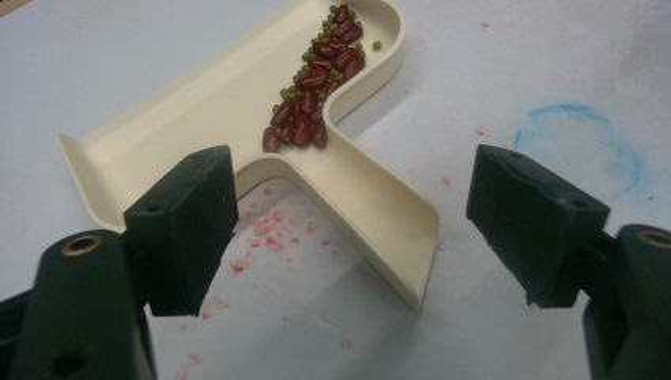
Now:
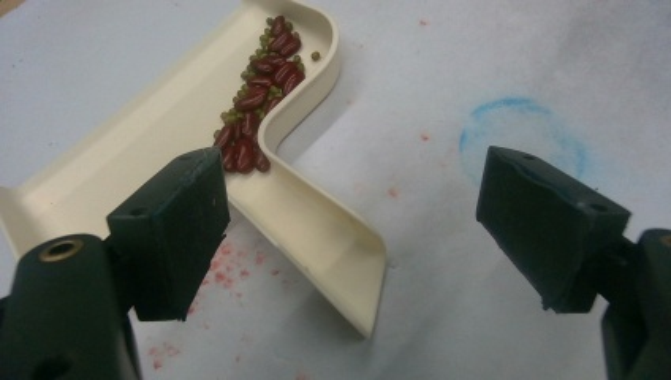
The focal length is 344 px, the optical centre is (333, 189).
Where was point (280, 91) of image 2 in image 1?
[341, 74]
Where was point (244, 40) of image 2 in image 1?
[307, 24]
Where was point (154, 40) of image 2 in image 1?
[216, 16]
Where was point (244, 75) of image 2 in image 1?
[305, 56]
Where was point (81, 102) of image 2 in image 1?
[143, 66]
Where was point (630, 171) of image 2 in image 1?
out of view
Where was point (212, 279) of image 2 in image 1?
[263, 242]
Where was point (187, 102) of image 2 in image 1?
[247, 76]
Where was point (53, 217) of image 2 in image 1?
[112, 169]
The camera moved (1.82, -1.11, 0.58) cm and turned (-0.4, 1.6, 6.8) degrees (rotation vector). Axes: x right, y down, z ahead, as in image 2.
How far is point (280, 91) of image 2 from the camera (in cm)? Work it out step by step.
Same point in image 1: (341, 74)
Lens distortion: small
Without the rotation = (341, 74) rotated by (0.4, -1.6, -6.8) degrees = (318, 72)
Disparity in x = 318 - 280 = 38 px
Pixels from centre = 318 - 333 = -15 px
Depth = (focal length × move right - pixels from centre × move ahead) / disparity = (344 × 1.82 - (-15) × 0.58) / 38 = (626.08 - (-8.7)) / 38 = 634.78 / 38 = 16.7 cm
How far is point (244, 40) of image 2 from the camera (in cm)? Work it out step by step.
Same point in image 1: (307, 24)
Lens distortion: small
Without the rotation = (307, 24) rotated by (0.4, -1.6, -6.8) degrees = (278, 25)
Disparity in x = 278 - 244 = 34 px
Pixels from centre = 278 - 333 = -55 px
Depth = (focal length × move right - pixels from centre × move ahead) / disparity = (344 × 1.82 - (-55) × 0.58) / 34 = (626.08 - (-31.9)) / 34 = 657.98 / 34 = 19.4 cm
